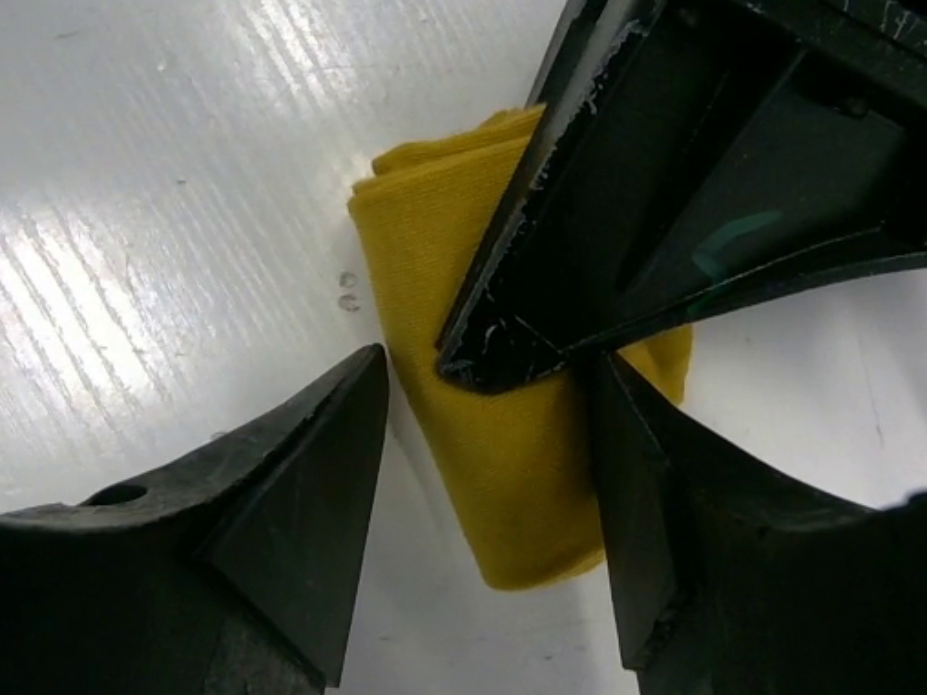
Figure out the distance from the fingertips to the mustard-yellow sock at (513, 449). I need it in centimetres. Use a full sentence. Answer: The mustard-yellow sock at (513, 449) is located 2.1 centimetres from the end effector's fingertips.
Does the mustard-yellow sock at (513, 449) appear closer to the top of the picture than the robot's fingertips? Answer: No.
